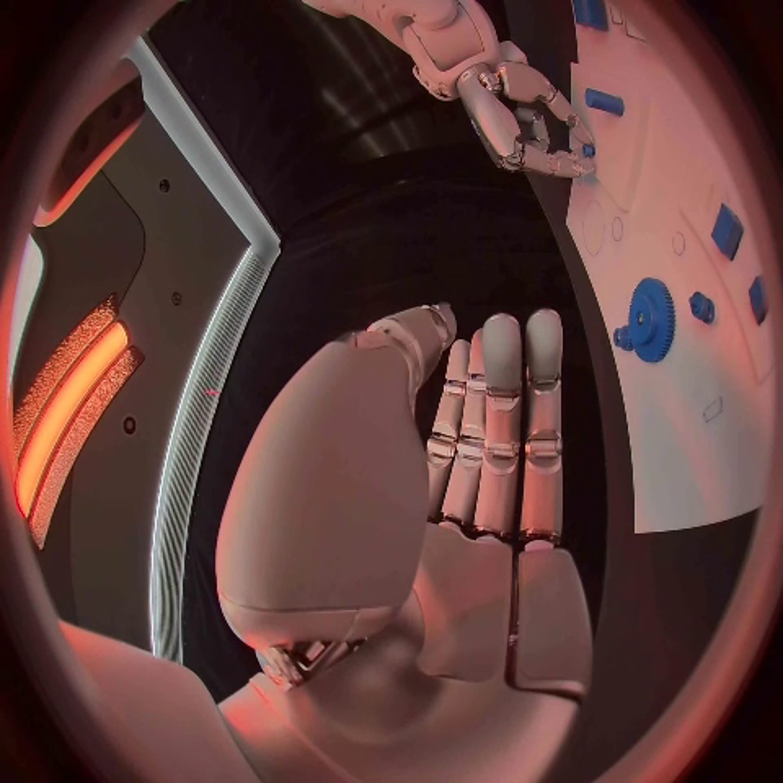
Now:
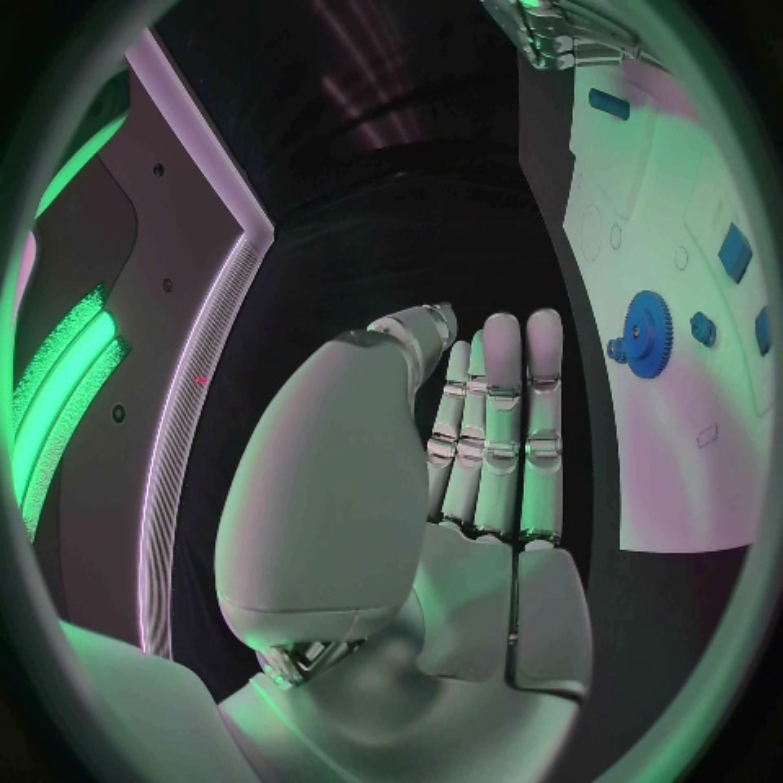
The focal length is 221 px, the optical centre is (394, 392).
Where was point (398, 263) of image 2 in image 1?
[405, 269]
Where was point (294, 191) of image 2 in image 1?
[298, 203]
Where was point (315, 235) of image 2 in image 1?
[321, 246]
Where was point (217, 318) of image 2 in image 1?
[226, 331]
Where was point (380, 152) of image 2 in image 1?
[382, 161]
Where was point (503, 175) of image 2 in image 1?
[504, 177]
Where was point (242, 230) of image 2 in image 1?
[248, 243]
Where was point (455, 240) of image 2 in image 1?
[460, 244]
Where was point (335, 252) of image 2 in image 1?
[341, 261]
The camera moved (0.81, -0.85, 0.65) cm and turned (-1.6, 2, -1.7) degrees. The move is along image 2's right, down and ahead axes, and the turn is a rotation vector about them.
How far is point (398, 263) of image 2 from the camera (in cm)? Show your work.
Match in image 1: (405, 269)
Lens distortion: too large to triangulate
Depth: about 85.5 cm
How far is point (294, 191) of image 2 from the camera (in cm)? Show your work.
Match in image 1: (298, 203)
Lens distortion: too large to triangulate
Depth: about 126.2 cm
